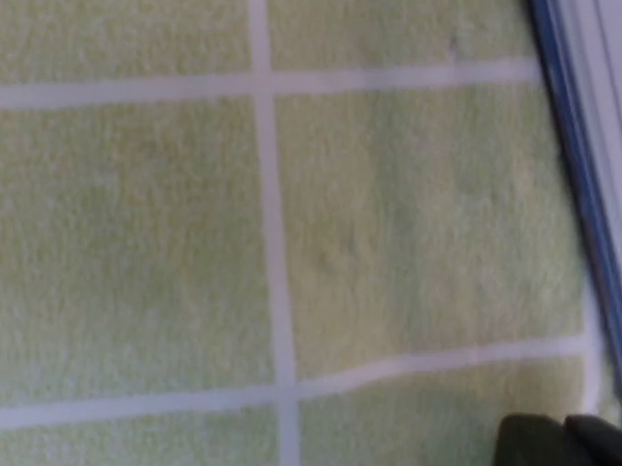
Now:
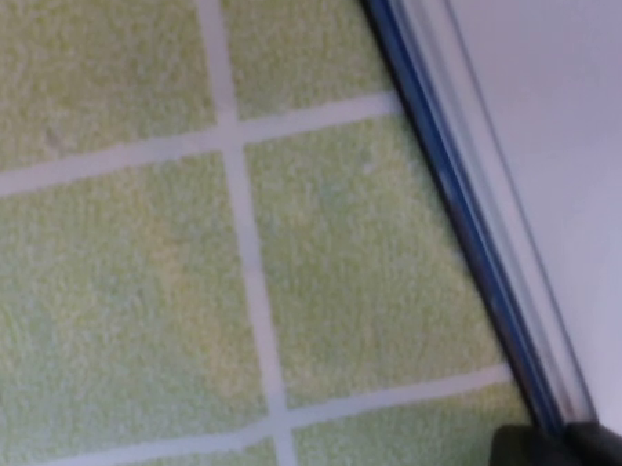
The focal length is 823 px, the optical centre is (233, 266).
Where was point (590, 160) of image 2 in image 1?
out of view
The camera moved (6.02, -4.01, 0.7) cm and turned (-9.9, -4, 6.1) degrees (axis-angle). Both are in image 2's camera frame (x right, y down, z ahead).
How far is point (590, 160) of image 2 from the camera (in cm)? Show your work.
Match in image 1: out of view, so can't triangulate
Depth ≈ 11.3 cm
